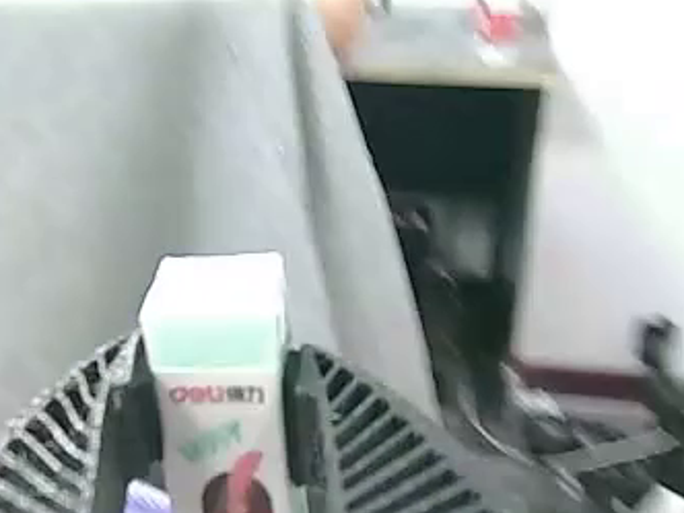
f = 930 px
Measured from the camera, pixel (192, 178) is 24 in away.
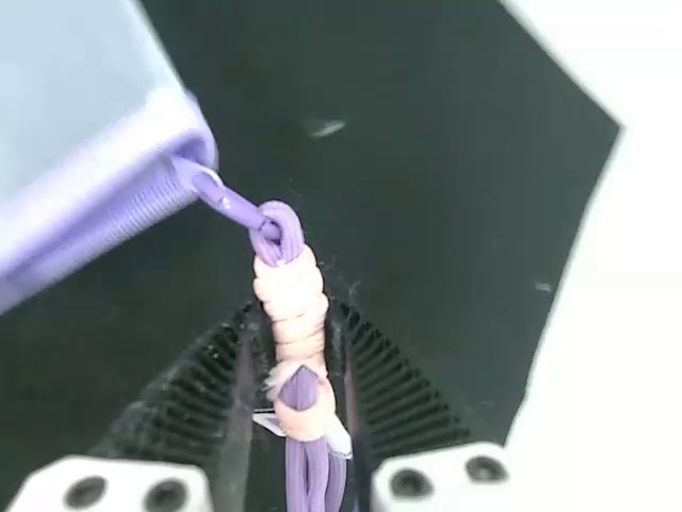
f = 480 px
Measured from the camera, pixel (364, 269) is 13 in away.
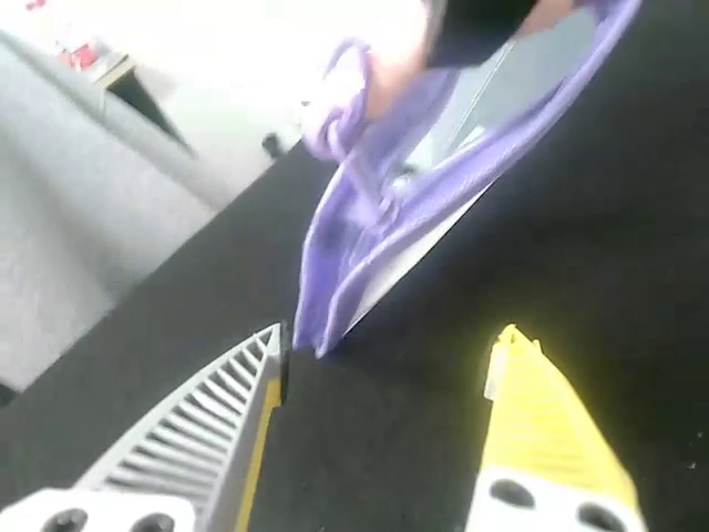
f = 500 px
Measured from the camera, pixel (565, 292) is 12 in away.
